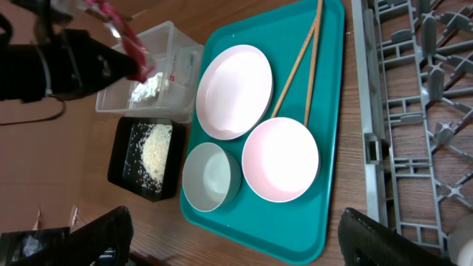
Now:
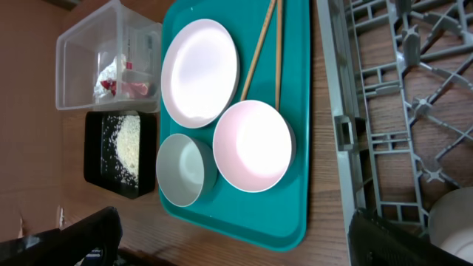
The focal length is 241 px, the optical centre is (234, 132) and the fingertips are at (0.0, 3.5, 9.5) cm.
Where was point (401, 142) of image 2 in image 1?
[423, 168]
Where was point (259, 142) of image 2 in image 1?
[286, 157]
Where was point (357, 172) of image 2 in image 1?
[381, 187]
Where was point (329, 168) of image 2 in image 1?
[351, 188]
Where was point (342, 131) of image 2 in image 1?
[369, 148]
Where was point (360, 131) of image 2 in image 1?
[384, 154]
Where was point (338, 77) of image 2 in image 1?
[370, 101]
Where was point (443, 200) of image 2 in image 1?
[461, 223]
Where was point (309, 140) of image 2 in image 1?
[333, 159]
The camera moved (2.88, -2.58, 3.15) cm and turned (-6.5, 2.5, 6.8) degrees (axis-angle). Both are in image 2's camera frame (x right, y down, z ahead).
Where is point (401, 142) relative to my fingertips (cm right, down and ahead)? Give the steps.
Match in image 1: (423, 168)
Lens distortion: small
Without the rotation = (423, 168) rotated by (6.5, -2.5, -6.8) degrees = (407, 119)
Parallax in y = 119 - 142 = -23 px
Pixels from centre = 119 - 132 = -13 px
Depth = (focal length * move down - pixels from centre * move ahead) / parallax = (241 * (-2.58) - (-13) * 3.15) / (-23) = (-621.78 - (-40.95)) / (-23) = -580.83 / (-23) = 25.3 cm
Right of the camera: about 17.8 cm
Down from the camera: about 1.2 cm
Offset = (right, down, depth) - fingertips = (17.8, 1.2, 25.3) - (0.0, 3.5, 9.5) = (17.8, -2.3, 15.8) cm
Is that point where the fingertips would close? no
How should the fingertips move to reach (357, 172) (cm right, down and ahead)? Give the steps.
Match in image 1: (381, 187)
Lens distortion: small
Without the rotation = (381, 187) rotated by (6.5, -2.5, -6.8) degrees = (369, 142)
Parallax in y = 142 - 172 = -30 px
Pixels from centre = 142 - 132 = 10 px
Depth = (focal length * move down - pixels from centre * move ahead) / parallax = (241 * (-2.58) - 10 * 3.15) / (-30) = (-621.78 - 31.5) / (-30) = -653.28 / (-30) = 21.8 cm
Right of the camera = (x - centre x) * depth / focal length = (357 - 234) * 21.8 / 241 = 11.1 cm
Down from the camera = (y - centre y) * depth / focal length = (172 - 132) * 21.8 / 241 = 3.6 cm
Offset = (right, down, depth) - fingertips = (11.1, 3.6, 21.8) - (0.0, 3.5, 9.5) = (11.1, 0.1, 12.3) cm
Is that point where the fingertips would close? no
